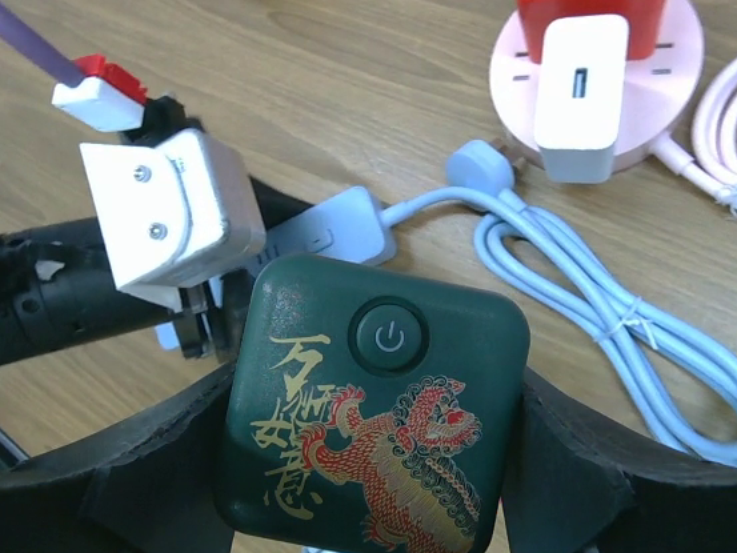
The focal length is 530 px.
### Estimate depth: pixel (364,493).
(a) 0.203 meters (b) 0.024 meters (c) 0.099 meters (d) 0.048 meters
(c) 0.099 meters

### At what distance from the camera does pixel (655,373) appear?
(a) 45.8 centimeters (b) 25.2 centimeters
(b) 25.2 centimeters

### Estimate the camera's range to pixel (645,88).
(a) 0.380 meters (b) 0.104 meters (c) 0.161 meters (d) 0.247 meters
(d) 0.247 meters

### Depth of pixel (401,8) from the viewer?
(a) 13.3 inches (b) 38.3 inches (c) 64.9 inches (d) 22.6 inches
(a) 13.3 inches

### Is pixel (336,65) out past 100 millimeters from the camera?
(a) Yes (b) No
(a) Yes

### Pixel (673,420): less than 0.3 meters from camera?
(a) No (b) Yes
(b) Yes

